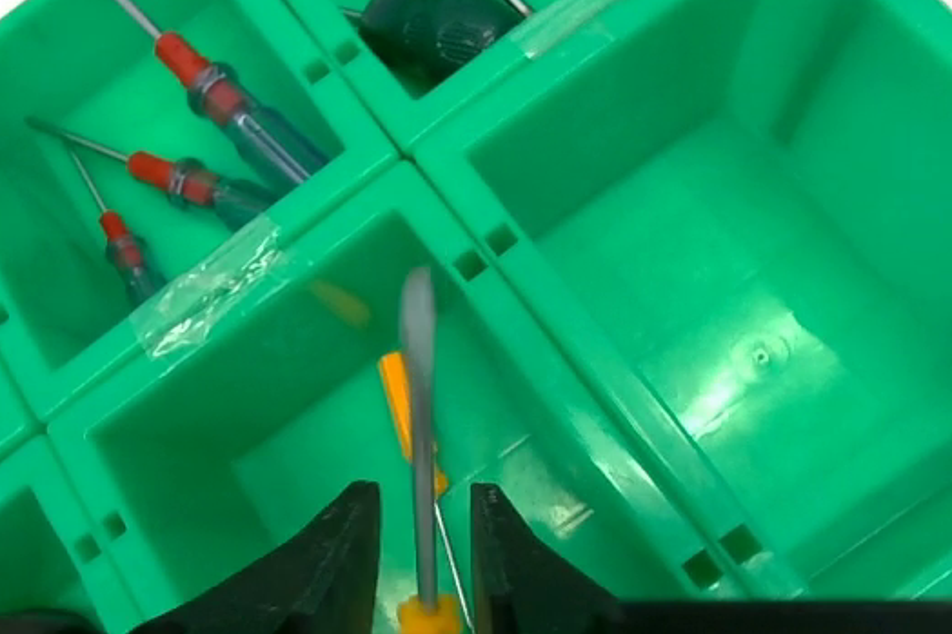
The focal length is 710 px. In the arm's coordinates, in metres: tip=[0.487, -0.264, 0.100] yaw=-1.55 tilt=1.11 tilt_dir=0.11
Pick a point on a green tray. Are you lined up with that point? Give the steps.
Green tray: at (749, 202)
Spot straight below the gripper: (481, 528)
Gap right in the picture ≈ 0.092 m
Gap up in the picture ≈ 0.105 m
Picture right, in the arm's axes = (cos(yaw), sin(yaw)) = (cos(-1.55), sin(-1.55)) = (0.021, -1.000)
Picture up, in the arm's axes = (-sin(yaw), cos(yaw)) = (1.000, 0.021)
Move = gap right × picture right + gap up × picture up = 0.092 × (0.021, -1.000) + 0.105 × (1.000, 0.021) = (0.107, -0.090) m
New position = tip + move = (0.487, -0.264) + (0.107, -0.090) = (0.594, -0.354) m
Distance to move = √(0.107² + (-0.090)²) = 0.140 m
Lined up (within 0.02 m)? 0.140 ≥ 0.02, so no
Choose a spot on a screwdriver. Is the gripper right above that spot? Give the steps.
Screwdriver: at (266, 138)
Spot straight below the gripper: (481, 528)
Gap right in the picture ≈ -0.064 m
Gap up in the picture ≈ 0.126 m
Picture right, in the arm's axes = (cos(yaw), sin(yaw)) = (cos(-1.55), sin(-1.55)) = (0.021, -1.000)
Picture up, in the arm's axes = (-sin(yaw), cos(yaw)) = (1.000, 0.021)
Move = gap right × picture right + gap up × picture up = -0.064 × (0.021, -1.000) + 0.126 × (1.000, 0.021) = (0.125, 0.067) m
New position = tip + move = (0.487, -0.264) + (0.125, 0.067) = (0.612, -0.197) m
Distance to move = √(0.125² + 0.067²) = 0.142 m
Lined up (within 0.02 m)? 0.142 ≥ 0.02, so no
